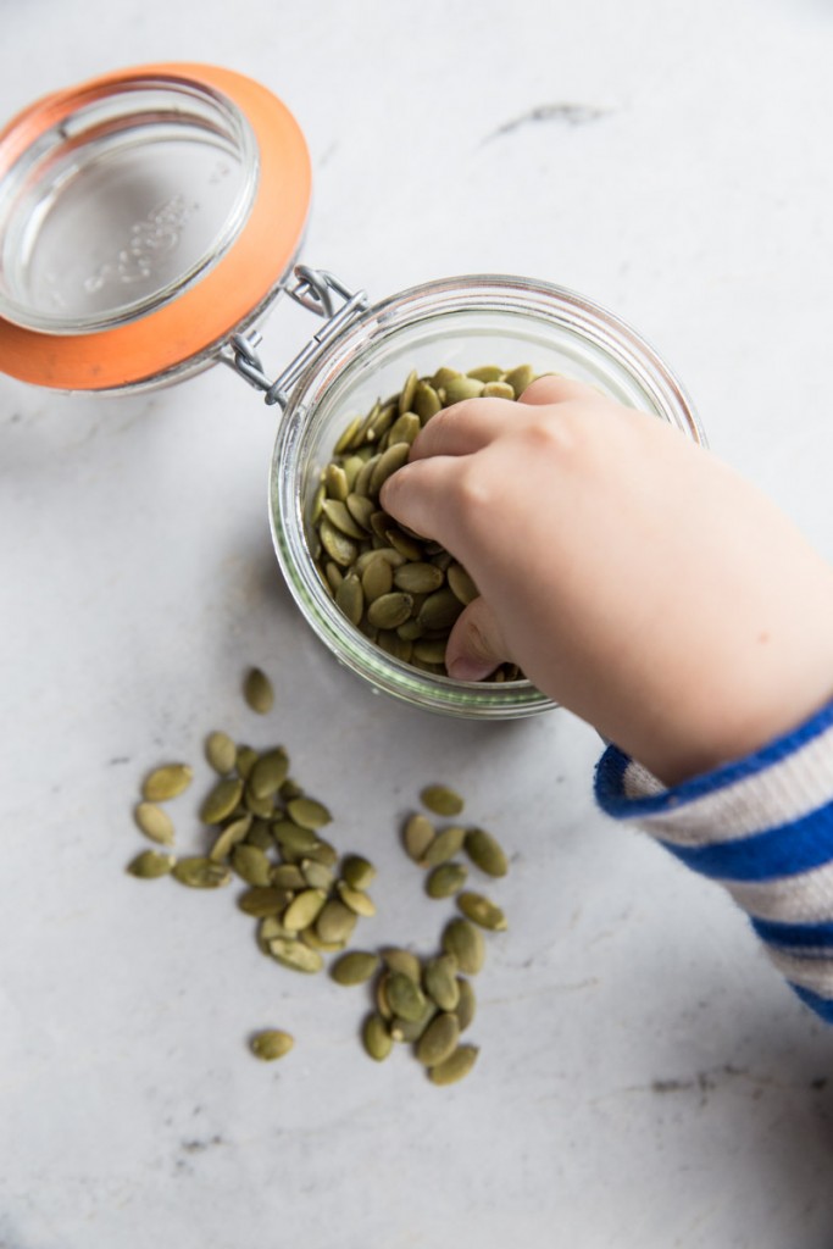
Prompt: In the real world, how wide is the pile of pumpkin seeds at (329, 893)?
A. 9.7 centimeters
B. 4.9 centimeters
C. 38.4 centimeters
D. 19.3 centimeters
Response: A.

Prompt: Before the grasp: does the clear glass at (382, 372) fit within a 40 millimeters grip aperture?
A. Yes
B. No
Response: B.

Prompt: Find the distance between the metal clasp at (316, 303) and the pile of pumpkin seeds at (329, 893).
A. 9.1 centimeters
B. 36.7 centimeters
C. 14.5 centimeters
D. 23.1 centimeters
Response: C.

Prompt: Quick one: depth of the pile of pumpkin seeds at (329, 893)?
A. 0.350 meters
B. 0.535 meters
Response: A.

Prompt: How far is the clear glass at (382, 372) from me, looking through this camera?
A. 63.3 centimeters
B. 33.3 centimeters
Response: B.

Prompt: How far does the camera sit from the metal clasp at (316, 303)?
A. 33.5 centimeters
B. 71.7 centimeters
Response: A.

